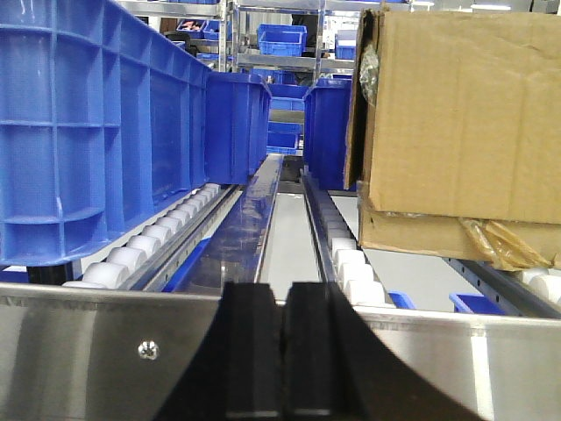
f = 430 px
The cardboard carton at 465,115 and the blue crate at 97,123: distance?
26.7 cm.
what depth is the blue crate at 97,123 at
28.2 cm.
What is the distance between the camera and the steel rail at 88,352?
19.1 cm.
